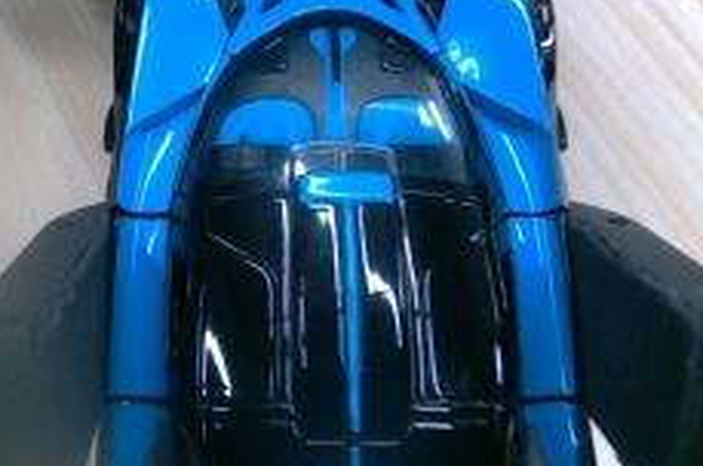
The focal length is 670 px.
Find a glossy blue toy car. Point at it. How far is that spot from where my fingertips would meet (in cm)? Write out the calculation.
Where the fingertips would meet: pixel (324, 259), depth: about 11.2 cm
Glossy blue toy car: pixel (342, 424), depth: about 7.8 cm
Forward = object depth - fingertip depth = 7.8 - 11.2 = -3.4 cm
Right of the fingertips: about -0.1 cm
Down from the fingertips: about 1.7 cm
Total distance = sqrt(forward^2 + right^2 + down^2) = sqrt((-3.4)^2 + (-0.1)^2 + 1.7^2) = 3.8 cm
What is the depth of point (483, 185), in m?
0.084
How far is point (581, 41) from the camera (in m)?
0.192
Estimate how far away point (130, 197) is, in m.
0.084
